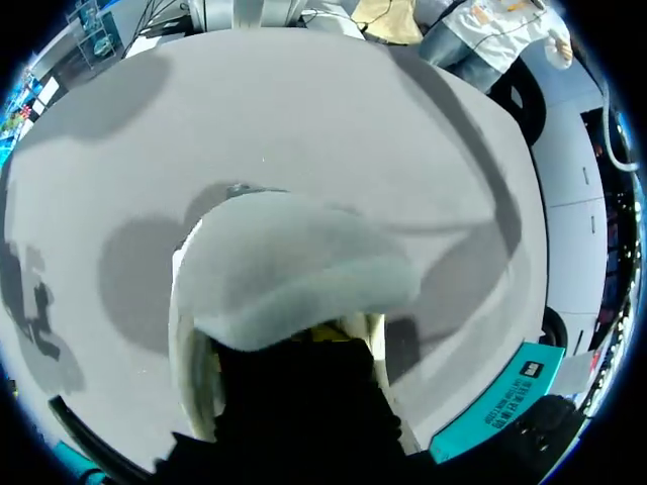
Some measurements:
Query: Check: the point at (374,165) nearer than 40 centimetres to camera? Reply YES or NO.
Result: YES
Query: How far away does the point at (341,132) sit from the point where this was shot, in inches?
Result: 6.9 inches
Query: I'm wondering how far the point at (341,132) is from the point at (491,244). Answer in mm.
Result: 262 millimetres
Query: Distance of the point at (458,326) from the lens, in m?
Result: 0.204 metres
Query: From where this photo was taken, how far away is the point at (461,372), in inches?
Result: 8.2 inches
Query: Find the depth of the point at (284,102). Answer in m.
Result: 0.162 metres
